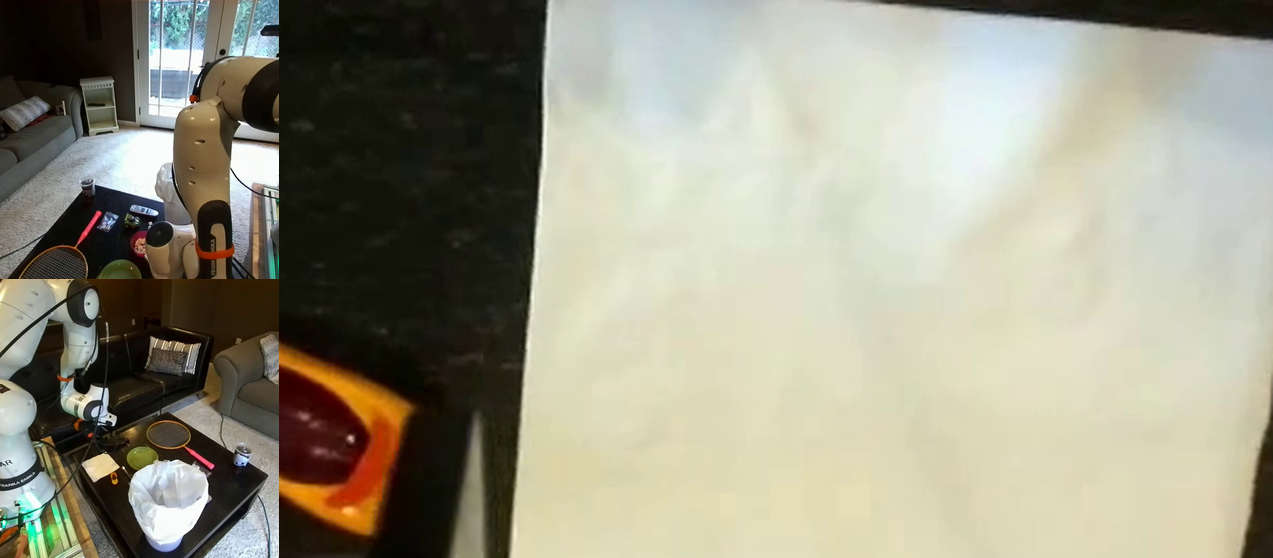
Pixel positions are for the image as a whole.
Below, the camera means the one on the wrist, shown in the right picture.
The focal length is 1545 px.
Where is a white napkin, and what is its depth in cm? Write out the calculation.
Location: (916, 348)
Opposite edges: (526, 346), (1269, 408)
Size in pixels = √((1269 - 526)² + (408 - 346)²) = 746 px
Physical size ≈ 16.4 cm
Depth = focal length · physical size / size in pixels = 1545 · 16.4 / 746 = 34.0 cm
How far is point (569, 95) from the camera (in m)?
0.328
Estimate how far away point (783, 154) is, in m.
0.331
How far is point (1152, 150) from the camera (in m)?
0.332
